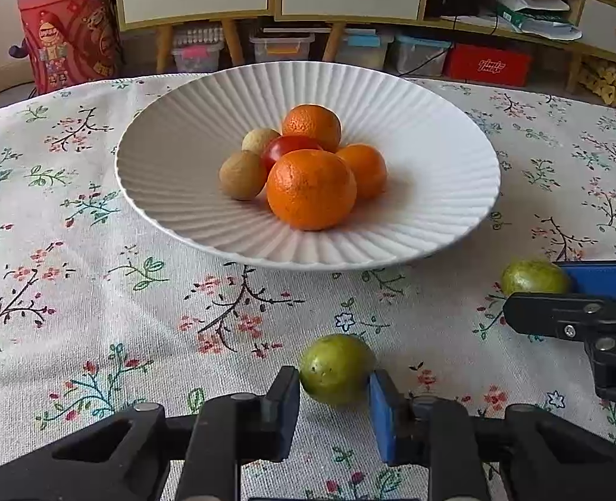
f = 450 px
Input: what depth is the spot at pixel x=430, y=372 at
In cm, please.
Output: 17.8 centimetres
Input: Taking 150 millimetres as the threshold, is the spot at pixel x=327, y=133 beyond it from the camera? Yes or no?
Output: yes
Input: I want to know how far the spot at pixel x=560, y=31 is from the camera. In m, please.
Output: 1.042 metres
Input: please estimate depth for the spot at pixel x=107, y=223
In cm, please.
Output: 23.2 centimetres
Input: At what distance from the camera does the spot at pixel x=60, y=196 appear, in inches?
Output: 9.7 inches
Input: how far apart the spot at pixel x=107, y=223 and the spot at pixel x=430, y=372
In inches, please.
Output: 7.3 inches
